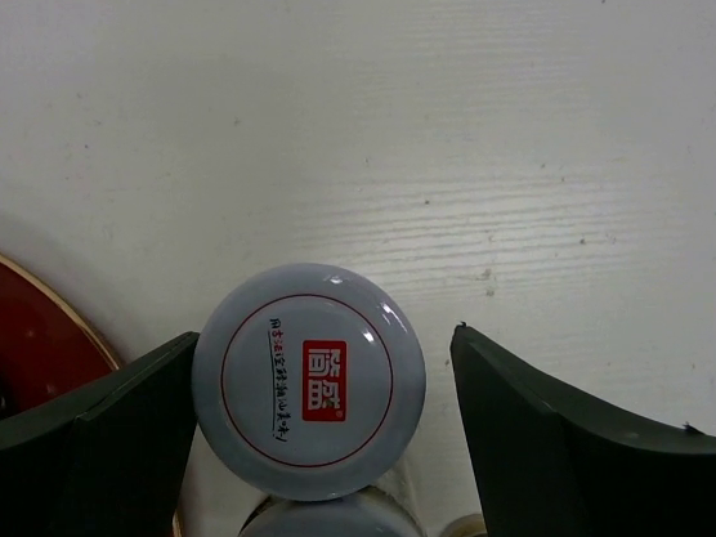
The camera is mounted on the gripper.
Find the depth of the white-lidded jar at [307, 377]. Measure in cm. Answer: Depth: 12.9 cm.
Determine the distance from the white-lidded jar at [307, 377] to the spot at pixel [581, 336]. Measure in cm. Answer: About 14.4 cm, straight-line.
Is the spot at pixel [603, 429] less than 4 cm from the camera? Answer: no
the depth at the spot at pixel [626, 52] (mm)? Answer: About 230 mm.
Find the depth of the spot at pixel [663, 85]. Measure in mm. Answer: Close to 229 mm.
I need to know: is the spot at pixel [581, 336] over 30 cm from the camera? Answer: no
